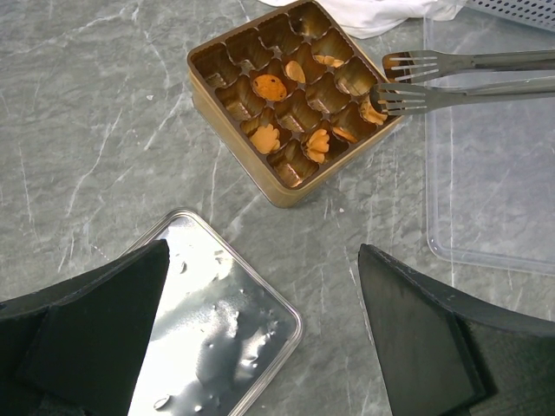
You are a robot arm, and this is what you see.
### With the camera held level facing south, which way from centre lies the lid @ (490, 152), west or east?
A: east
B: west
B: west

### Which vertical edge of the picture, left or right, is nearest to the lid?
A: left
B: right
B: right

